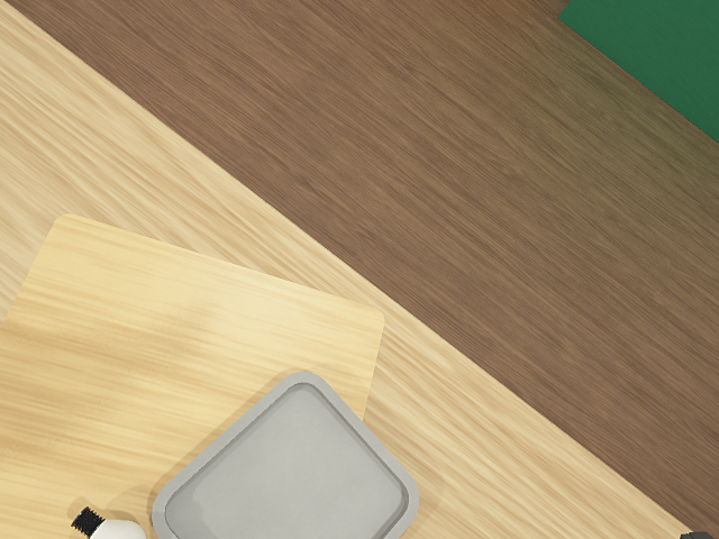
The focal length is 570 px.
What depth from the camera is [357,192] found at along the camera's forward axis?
4.425 ft

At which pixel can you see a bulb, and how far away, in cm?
(106, 527), 34.3 cm

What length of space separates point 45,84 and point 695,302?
156.6cm

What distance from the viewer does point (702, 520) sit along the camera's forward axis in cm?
128.6

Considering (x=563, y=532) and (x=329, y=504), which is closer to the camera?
(x=329, y=504)

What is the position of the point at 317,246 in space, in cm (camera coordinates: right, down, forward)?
(-3.4, -1.9, 46.4)

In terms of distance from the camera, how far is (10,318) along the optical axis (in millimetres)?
390

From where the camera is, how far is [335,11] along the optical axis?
1.518 metres

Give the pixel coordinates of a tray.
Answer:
(290,475)

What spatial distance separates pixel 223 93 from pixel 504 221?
75.4 cm

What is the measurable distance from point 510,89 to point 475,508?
1.389m

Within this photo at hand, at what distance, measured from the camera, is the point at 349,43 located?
4.905 ft

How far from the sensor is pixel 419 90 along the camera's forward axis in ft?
4.924

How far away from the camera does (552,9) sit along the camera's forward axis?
1741 millimetres

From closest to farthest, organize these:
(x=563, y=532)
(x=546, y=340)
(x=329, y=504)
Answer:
(x=329, y=504)
(x=563, y=532)
(x=546, y=340)

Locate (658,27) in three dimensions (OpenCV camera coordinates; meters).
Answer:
(0.841, -0.679, 1.576)

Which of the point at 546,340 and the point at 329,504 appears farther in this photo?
the point at 546,340

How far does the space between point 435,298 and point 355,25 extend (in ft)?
2.537

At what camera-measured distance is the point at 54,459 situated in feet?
1.207
